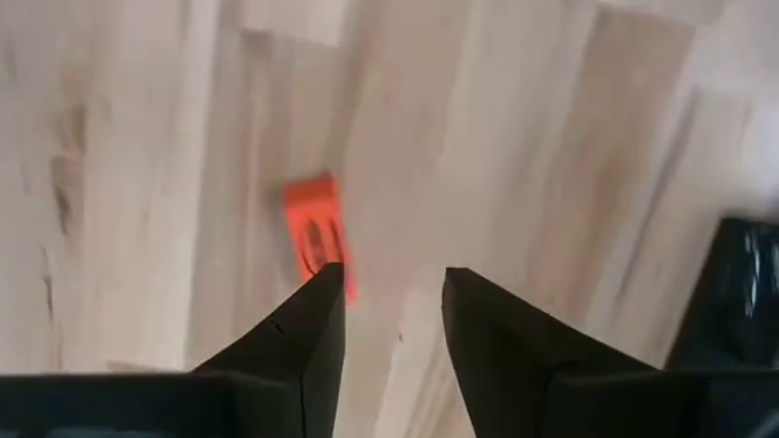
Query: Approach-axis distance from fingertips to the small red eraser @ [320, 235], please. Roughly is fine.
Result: About 0.06 metres.
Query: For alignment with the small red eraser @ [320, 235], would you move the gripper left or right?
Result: left
